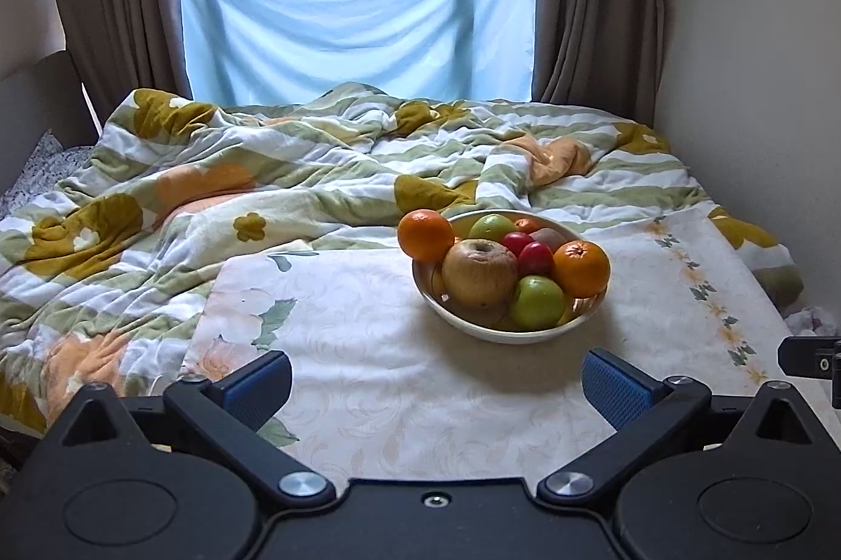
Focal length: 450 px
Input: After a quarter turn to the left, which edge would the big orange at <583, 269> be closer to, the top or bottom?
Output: top
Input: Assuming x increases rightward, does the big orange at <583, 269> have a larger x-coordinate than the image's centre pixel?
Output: yes
